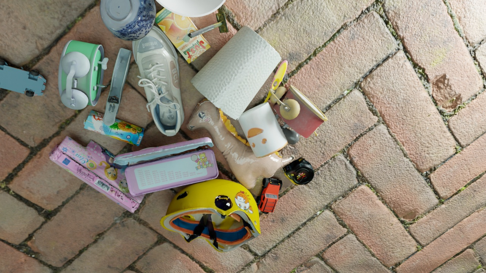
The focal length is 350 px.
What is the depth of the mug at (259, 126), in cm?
79.9
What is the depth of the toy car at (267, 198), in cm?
94.1
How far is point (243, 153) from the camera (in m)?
0.820
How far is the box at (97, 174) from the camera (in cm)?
81.9
